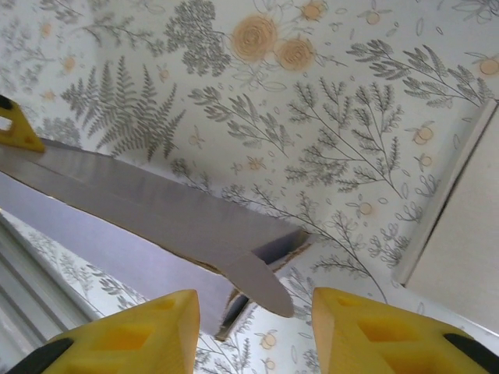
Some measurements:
tool tip to the box at (157, 233), distance please
A. 1.6 cm B. 0.9 cm C. 2.9 cm D. 5.3 cm
=> D. 5.3 cm
